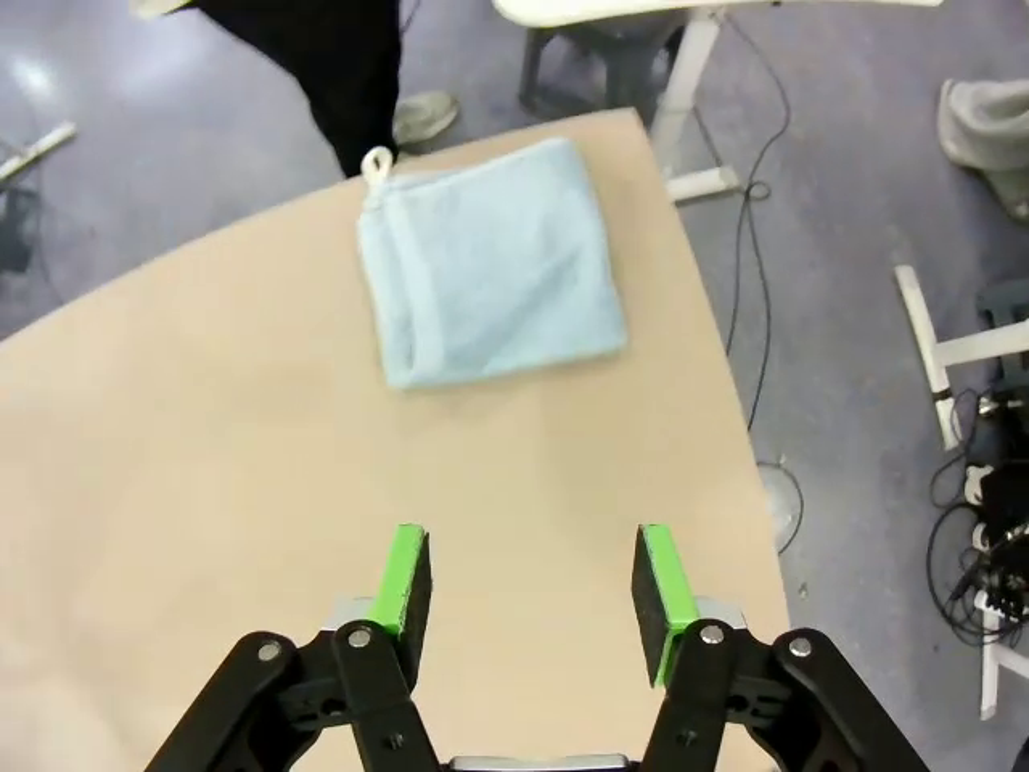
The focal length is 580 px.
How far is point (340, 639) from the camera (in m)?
0.099
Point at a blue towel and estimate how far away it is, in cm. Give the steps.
Position in the image: (487, 269)
Edges: (366, 276), (603, 228)
Apparent size = sqrt((603 - 366)^2 + (276 - 228)^2) = 242 px
Real size: about 18.5 cm
Distance = focal length * real size / apparent size = 580 * 18.5 / 242 = 44.3 cm
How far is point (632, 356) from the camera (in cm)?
43.8
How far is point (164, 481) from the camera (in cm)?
45.0
